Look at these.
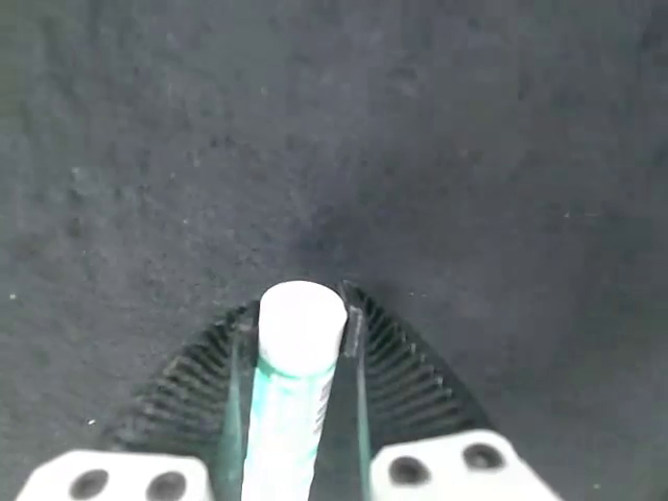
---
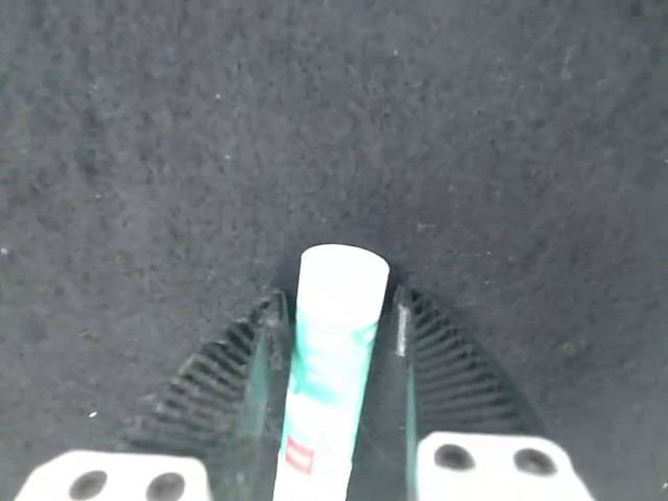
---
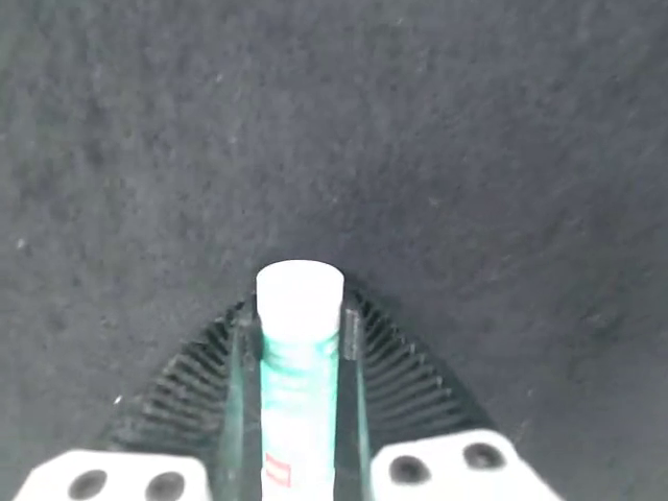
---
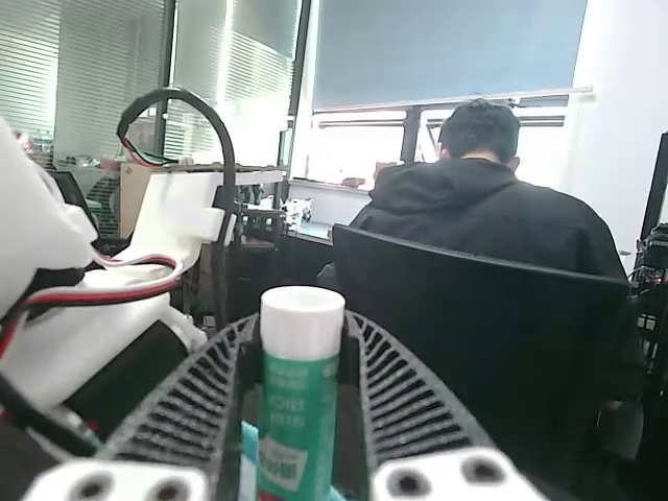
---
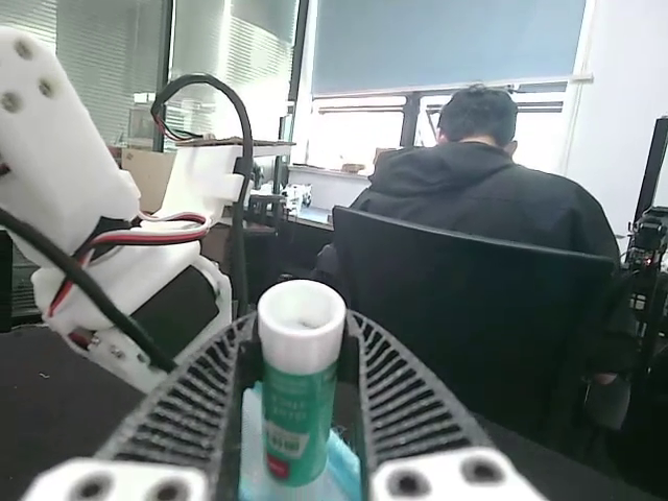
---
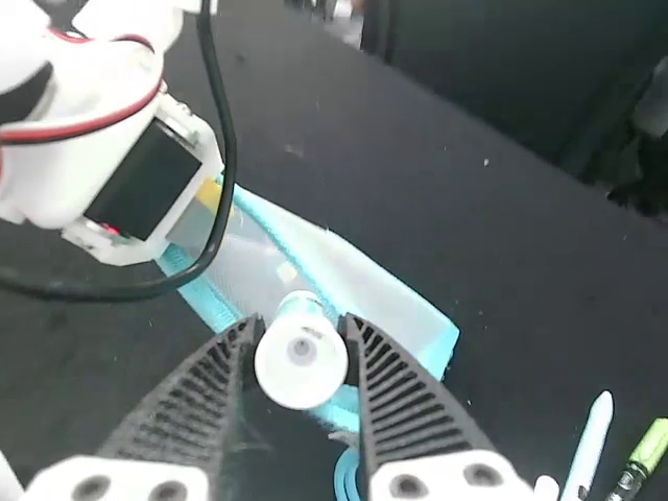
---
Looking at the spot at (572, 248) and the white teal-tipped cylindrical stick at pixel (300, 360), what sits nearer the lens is the white teal-tipped cylindrical stick at pixel (300, 360).
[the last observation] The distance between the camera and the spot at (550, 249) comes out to 368 millimetres.
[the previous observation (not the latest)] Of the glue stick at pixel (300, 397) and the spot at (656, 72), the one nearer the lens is the glue stick at pixel (300, 397).
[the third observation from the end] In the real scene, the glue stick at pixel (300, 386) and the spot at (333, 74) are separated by 3052 millimetres, point to point.
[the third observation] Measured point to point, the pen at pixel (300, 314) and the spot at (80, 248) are 57 millimetres apart.
